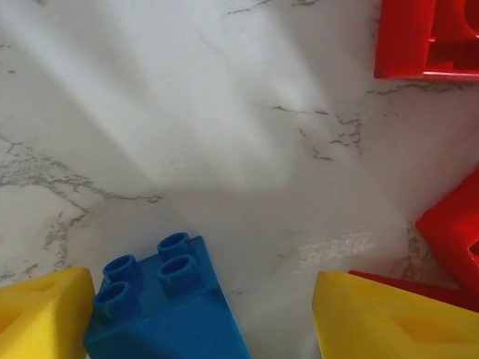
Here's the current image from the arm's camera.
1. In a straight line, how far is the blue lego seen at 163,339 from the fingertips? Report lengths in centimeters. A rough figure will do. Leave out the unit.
2
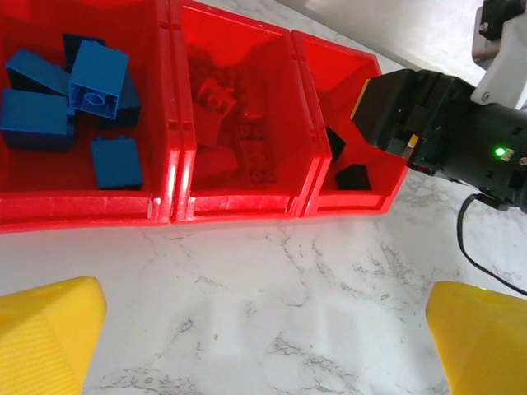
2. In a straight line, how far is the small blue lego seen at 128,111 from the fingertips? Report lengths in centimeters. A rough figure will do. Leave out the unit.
23
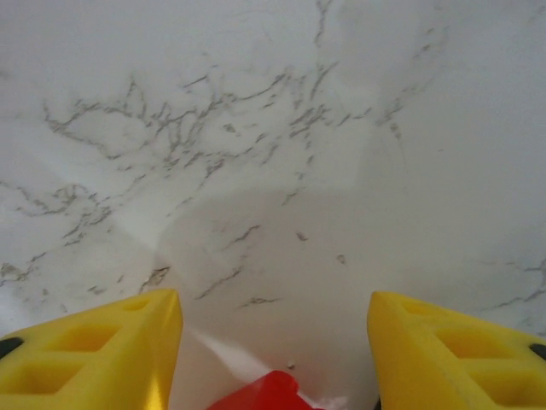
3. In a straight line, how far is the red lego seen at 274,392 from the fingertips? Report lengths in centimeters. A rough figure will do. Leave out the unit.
2
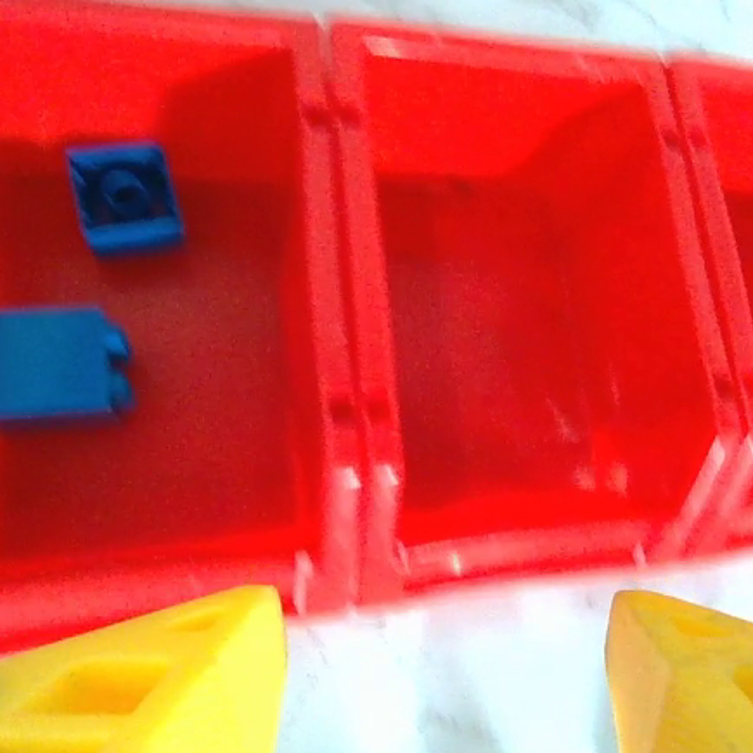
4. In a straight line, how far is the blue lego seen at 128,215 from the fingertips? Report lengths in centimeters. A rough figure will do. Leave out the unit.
21
